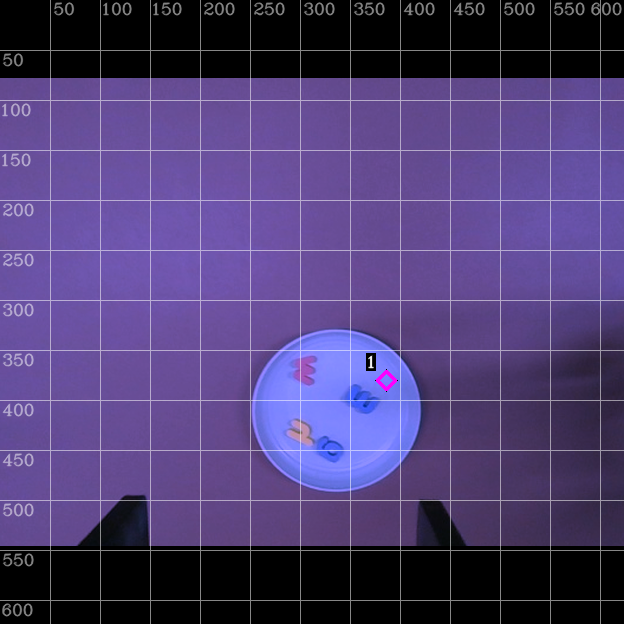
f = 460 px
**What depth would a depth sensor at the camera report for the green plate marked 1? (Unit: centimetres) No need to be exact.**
55cm

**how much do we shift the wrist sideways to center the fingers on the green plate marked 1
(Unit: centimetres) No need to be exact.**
10cm to the right

